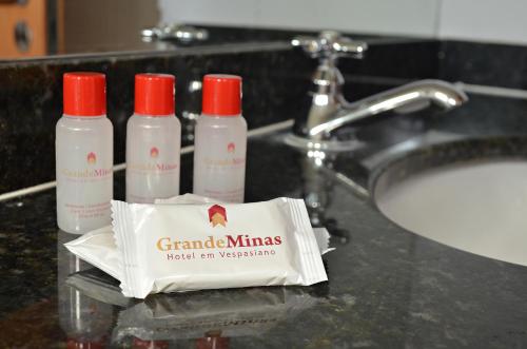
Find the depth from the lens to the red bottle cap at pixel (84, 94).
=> 53.9 cm
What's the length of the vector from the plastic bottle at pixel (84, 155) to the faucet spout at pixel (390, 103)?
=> 28.2 cm
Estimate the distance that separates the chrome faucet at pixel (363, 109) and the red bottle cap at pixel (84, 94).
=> 29.6 cm
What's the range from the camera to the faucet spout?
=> 77.1 cm
